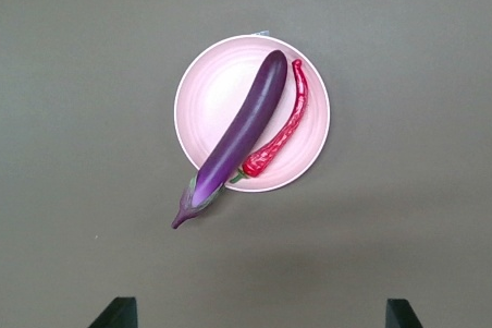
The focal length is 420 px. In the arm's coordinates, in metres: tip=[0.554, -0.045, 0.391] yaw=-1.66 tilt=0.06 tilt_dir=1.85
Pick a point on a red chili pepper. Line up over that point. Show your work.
Red chili pepper: pixel (260, 159)
Spot straight below the gripper: (298, 164)
Offset right in the picture ≈ -0.048 m
Offset up in the picture ≈ 0.008 m
Picture right, in the arm's axes = (cos(yaw), sin(yaw)) = (cos(-1.66), sin(-1.66)) = (-0.089, -0.996)
Picture up, in the arm's axes = (-sin(yaw), cos(yaw)) = (0.996, -0.089)
Move = offset right · picture right + offset up · picture up = -0.048 · (-0.089, -0.996) + 0.008 · (0.996, -0.089) = (0.012, 0.047) m
New position = tip + move = (0.554, -0.045) + (0.012, 0.047) = (0.566, 0.002) m
Length of the move = √(0.012² + 0.047²) = 0.049 m
Lined up before moving (within 0.02 m)? 0.049 ≥ 0.02, so no
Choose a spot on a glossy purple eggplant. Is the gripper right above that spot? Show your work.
Glossy purple eggplant: pixel (248, 124)
Spot straight below the gripper: (298, 164)
Offset right in the picture ≈ -0.058 m
Offset up in the picture ≈ 0.054 m
Picture right, in the arm's axes = (cos(yaw), sin(yaw)) = (cos(-1.66), sin(-1.66)) = (-0.089, -0.996)
Picture up, in the arm's axes = (-sin(yaw), cos(yaw)) = (0.996, -0.089)
Move = offset right · picture right + offset up · picture up = -0.058 · (-0.089, -0.996) + 0.054 · (0.996, -0.089) = (0.059, 0.053) m
New position = tip + move = (0.554, -0.045) + (0.059, 0.053) = (0.613, 0.008) m
Length of the move = √(0.059² + 0.053²) = 0.079 m
Lined up (within 0.02 m)? 0.079 ≥ 0.02, so no
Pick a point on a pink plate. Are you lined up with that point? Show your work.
Pink plate: pixel (217, 81)
Spot straight below the gripper: (298, 164)
Offset right in the picture ≈ -0.104 m
Offset up in the picture ≈ 0.109 m
Picture right, in the arm's axes = (cos(yaw), sin(yaw)) = (cos(-1.66), sin(-1.66)) = (-0.089, -0.996)
Picture up, in the arm's axes = (-sin(yaw), cos(yaw)) = (0.996, -0.089)
Move = offset right · picture right + offset up · picture up = -0.104 · (-0.089, -0.996) + 0.109 · (0.996, -0.089) = (0.118, 0.094) m
New position = tip + move = (0.554, -0.045) + (0.118, 0.094) = (0.672, 0.049) m
Length of the move = √(0.118² + 0.094²) = 0.151 m
Lined up (within 0.02 m)? 0.151 ≥ 0.02, so no
